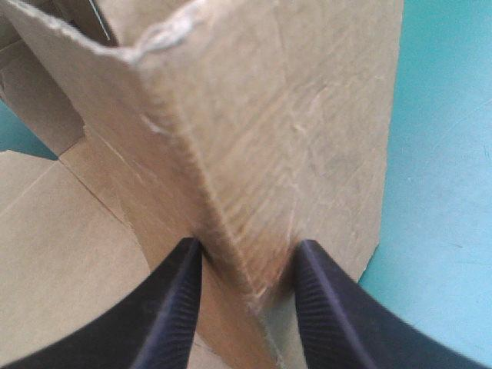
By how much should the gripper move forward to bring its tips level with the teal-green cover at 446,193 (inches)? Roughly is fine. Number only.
4
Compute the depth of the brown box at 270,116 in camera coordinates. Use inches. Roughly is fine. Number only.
3
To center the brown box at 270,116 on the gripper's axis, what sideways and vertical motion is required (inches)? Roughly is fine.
0 right and 2 up
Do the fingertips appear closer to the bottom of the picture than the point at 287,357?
no
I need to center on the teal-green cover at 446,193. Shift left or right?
right
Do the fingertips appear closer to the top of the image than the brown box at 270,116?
no
